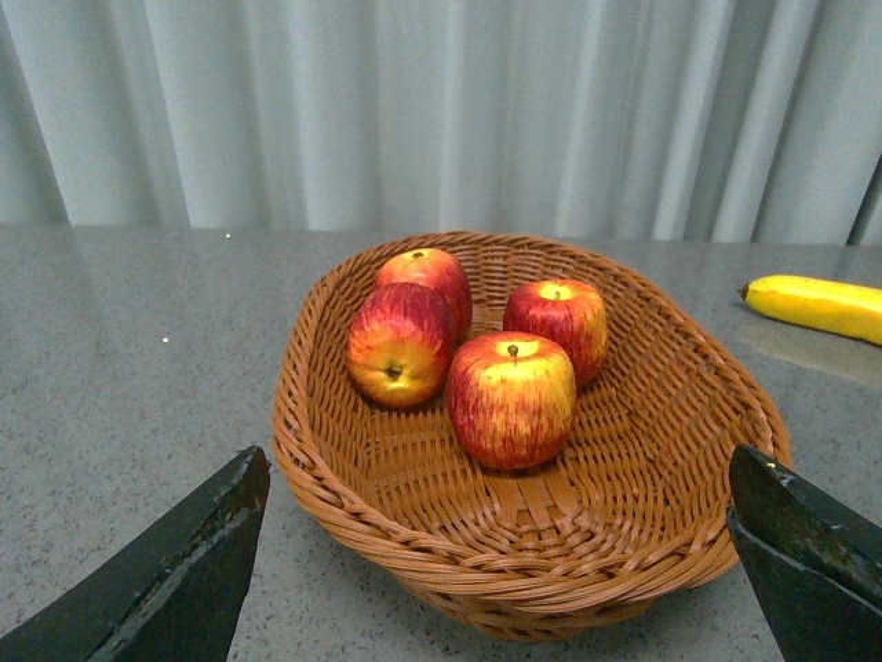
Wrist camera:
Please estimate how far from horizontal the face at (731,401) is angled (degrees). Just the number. 64
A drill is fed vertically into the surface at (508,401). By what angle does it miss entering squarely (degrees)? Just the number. 60
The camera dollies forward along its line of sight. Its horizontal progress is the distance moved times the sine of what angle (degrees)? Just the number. 61
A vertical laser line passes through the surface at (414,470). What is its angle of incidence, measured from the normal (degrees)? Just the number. 3
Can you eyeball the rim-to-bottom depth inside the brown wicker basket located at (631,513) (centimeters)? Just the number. 6
